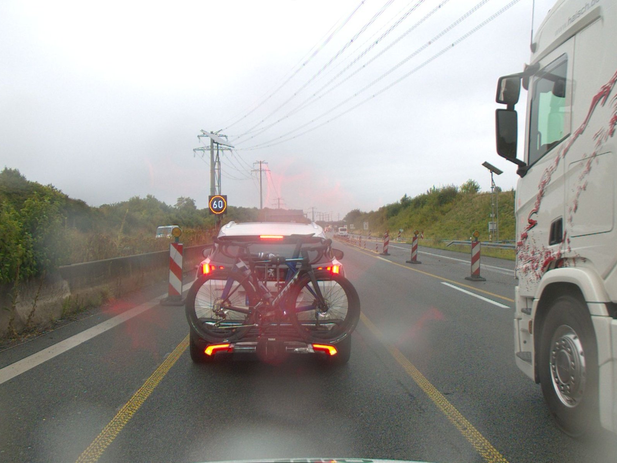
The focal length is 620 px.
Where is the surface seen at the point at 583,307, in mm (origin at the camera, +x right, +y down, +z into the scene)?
(2019, 530, 4640)

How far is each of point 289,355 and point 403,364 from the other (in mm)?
1805

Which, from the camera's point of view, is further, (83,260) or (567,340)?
(83,260)

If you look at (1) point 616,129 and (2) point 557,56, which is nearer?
(1) point 616,129

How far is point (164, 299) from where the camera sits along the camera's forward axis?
12721mm

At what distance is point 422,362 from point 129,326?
15.4 feet

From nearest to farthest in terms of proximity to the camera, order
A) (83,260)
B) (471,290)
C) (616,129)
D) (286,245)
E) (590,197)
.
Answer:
(616,129), (590,197), (286,245), (83,260), (471,290)

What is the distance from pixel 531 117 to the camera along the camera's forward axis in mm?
4932

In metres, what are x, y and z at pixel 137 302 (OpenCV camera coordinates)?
(-3.49, 1.38, 12.64)

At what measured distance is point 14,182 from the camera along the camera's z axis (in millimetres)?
74668

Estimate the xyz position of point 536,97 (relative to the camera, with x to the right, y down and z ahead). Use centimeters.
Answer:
(178, -100, 492)

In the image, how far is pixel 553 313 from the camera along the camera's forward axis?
5.25m

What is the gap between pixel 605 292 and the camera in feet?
14.9

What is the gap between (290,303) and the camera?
611cm

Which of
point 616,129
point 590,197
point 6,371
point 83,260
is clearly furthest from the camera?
point 83,260

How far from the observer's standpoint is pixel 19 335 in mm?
8413

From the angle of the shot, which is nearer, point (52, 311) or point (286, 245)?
point (286, 245)

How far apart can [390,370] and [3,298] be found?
537cm

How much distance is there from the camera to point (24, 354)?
292 inches

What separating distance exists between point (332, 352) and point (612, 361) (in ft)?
9.52

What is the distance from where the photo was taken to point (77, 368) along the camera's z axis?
6689mm

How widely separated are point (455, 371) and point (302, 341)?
2092 millimetres

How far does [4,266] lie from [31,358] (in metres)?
1.59
